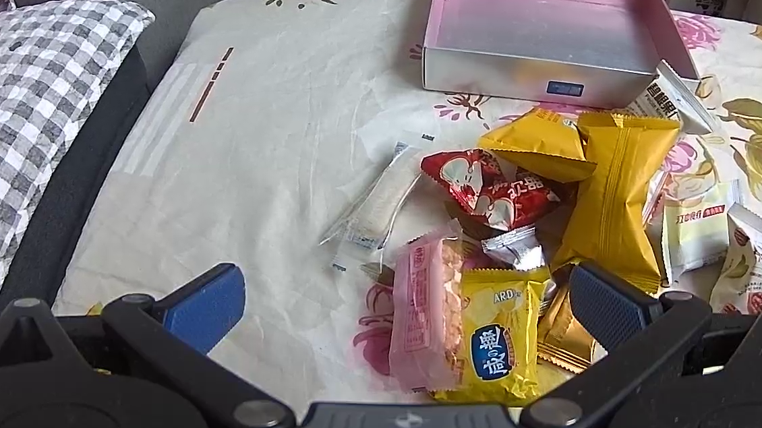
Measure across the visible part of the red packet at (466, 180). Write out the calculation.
Actual size ≈ 9.1 cm
Endpoints: (422, 159), (542, 216)
Size in the image = √((542 − 422)² + (216 − 159)²) = 133 px
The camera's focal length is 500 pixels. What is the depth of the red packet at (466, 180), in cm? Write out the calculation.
Distance from the camera = focal length × actual size ÷ size in the image = 500 × 9.1 ÷ 133 = 34.2 cm
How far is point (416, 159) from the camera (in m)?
0.360
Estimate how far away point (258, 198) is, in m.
0.366
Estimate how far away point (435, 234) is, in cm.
31.4
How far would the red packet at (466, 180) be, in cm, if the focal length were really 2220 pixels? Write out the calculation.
Distance from the camera = focal length × actual size ÷ size in the image = 2220 × 9.1 ÷ 133 = 151.9 cm
